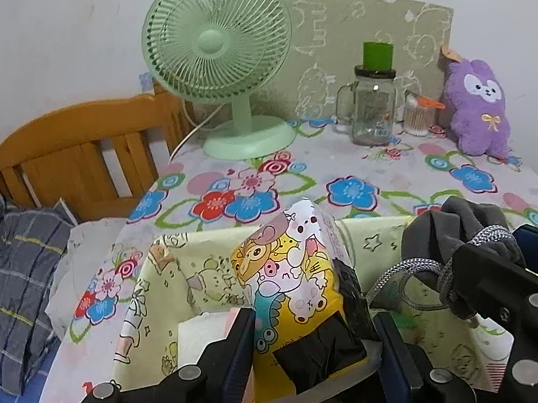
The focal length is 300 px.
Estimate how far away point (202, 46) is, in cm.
31.5
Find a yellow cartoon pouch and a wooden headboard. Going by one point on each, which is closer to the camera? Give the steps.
Yellow cartoon pouch: at (315, 337), depth ≈ 9.7 cm
Wooden headboard: at (69, 143), depth ≈ 58.6 cm
Depths: 9.7 < 58.6
Closer to the camera: yellow cartoon pouch
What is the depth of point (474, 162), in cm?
48.7
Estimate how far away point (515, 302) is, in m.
0.07
